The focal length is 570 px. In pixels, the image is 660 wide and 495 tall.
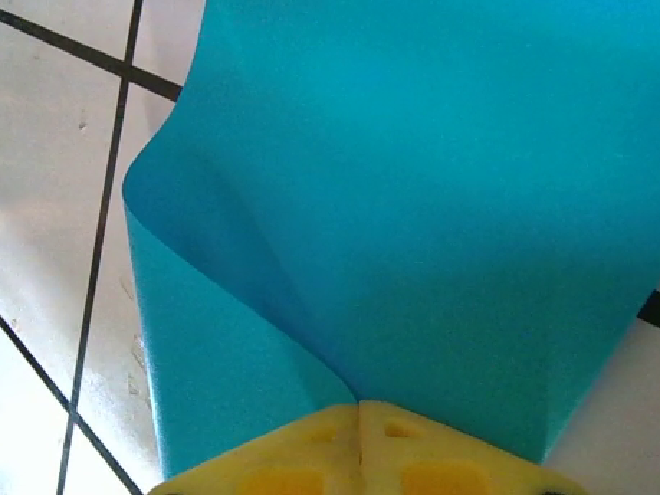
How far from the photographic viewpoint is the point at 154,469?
0.143 meters

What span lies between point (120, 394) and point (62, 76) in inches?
3.52

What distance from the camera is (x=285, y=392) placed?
9.9cm

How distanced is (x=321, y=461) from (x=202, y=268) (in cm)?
4.9

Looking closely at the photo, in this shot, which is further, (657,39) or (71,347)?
(71,347)

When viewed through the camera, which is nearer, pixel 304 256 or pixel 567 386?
pixel 567 386

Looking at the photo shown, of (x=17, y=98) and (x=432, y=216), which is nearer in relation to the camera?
(x=432, y=216)

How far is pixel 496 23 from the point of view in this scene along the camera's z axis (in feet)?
0.241

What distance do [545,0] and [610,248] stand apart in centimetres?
3.2

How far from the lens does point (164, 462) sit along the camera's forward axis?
0.118 m

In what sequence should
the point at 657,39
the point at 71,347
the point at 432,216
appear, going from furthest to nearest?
the point at 71,347, the point at 432,216, the point at 657,39

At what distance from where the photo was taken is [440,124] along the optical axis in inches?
3.12

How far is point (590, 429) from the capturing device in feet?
0.239

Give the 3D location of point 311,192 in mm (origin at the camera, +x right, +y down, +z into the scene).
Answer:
(-3, -9, 96)

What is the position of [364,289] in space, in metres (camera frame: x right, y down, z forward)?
(0.005, 0.007, 0.090)

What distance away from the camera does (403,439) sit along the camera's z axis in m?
0.077

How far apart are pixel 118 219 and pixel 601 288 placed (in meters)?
0.117

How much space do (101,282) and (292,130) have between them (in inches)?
3.28

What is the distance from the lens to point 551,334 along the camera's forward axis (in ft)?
0.238

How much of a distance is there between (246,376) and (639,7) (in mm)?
82

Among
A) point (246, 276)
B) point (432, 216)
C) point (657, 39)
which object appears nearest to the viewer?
point (657, 39)

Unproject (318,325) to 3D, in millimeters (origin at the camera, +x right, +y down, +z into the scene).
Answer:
(-2, 13, 96)

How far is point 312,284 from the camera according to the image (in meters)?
0.097
